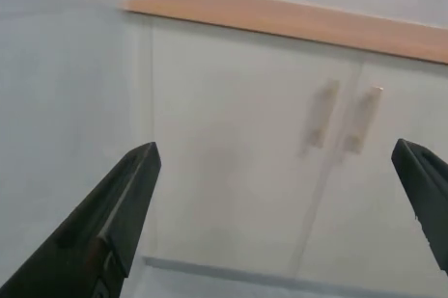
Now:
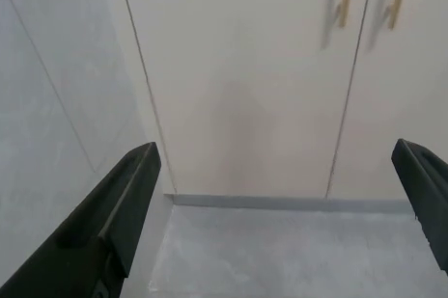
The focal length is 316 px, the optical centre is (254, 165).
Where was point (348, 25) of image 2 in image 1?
[324, 146]
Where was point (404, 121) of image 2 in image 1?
[363, 221]
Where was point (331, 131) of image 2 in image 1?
[302, 222]
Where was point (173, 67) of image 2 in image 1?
[176, 155]
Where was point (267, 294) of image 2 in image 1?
out of view
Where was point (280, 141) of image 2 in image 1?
[258, 225]
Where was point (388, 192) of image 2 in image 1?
[346, 278]
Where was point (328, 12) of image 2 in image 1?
[309, 134]
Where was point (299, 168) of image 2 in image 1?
[272, 249]
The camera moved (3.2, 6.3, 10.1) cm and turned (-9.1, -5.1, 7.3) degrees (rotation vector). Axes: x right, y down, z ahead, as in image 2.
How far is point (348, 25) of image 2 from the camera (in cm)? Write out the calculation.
In image 1: (324, 146)
Lens distortion: small
Corrected for the turn = (324, 146) rotated by (9.1, 5.1, -7.3) degrees = (350, 83)
Shift in y = 83 - 25 = 58 px
Pixels from centre = 83 - 165 = -82 px
Depth = (focal length * move down - pixels from centre * move ahead) / shift = (316 * 6.3 - (-82) * 10.1) / 58 = (1990.8 - (-828.2)) / 58 = 2819 / 58 = 48.6 cm
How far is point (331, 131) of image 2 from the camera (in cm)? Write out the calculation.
In image 1: (302, 222)
Lens distortion: small
Corrected for the turn = (302, 222) rotated by (9.1, 5.1, -7.3) degrees = (334, 164)
Shift in y = 164 - 131 = 33 px
Pixels from centre = 164 - 165 = -1 px
Depth = (focal length * move down - pixels from centre * move ahead) / shift = (316 * 6.3 - (-1) * 10.1) / 33 = (1990.8 - (-10.1)) / 33 = 2000.9 / 33 = 60.6 cm
